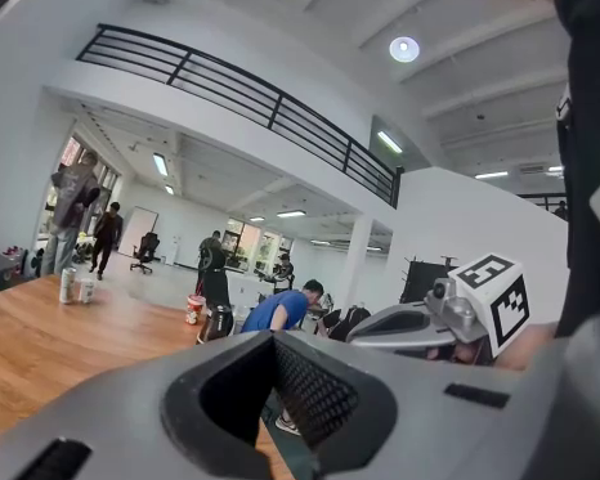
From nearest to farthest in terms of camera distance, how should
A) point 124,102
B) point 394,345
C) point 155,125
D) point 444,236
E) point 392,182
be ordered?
point 394,345
point 124,102
point 155,125
point 444,236
point 392,182

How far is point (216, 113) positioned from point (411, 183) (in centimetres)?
387.5

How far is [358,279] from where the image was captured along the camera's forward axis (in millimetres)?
3396

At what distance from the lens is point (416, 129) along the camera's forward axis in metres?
4.539

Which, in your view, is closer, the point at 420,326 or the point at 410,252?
the point at 420,326

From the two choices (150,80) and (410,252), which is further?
(410,252)

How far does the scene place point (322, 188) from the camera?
2901mm

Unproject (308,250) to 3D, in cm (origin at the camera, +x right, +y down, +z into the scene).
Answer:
(25.0, 30.4, 573.7)

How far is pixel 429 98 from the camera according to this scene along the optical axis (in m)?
4.104

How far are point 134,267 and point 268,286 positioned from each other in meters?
3.652

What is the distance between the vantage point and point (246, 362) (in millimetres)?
79

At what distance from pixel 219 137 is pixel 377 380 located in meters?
2.553

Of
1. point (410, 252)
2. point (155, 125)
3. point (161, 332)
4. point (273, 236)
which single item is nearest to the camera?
point (161, 332)

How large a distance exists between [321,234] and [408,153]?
134.75 inches

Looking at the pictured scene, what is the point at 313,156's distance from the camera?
2.777 meters

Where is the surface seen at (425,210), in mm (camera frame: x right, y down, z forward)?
(2378, -538, 3425)

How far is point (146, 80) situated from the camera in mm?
1464

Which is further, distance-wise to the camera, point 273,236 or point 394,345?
point 273,236

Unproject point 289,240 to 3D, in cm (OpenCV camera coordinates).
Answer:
(-31.1, 0.2, 562.9)

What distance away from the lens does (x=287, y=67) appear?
2712 mm

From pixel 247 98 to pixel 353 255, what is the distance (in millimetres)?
3034

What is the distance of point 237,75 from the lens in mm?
2238

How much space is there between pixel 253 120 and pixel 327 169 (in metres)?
1.324
